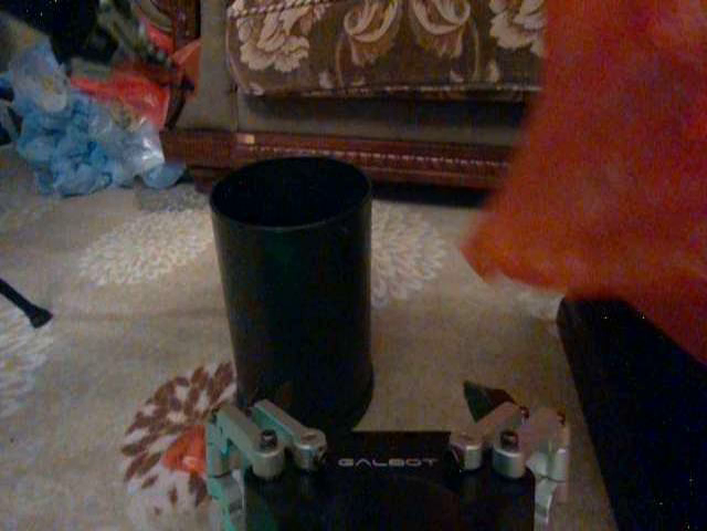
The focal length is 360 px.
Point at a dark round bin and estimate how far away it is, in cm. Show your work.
Position in the image: (307, 349)
Edges: (224, 296), (369, 294)
Apparent span = √((369 - 224)² + (296 - 294)²) = 145 px
True span ≈ 19.1 cm
Distance from the camera = focal length × true span / apparent span = 360 × 19.1 / 145 = 47.4 cm
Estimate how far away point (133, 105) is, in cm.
115.0
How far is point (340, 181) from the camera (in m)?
0.575
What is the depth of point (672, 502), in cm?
36.5
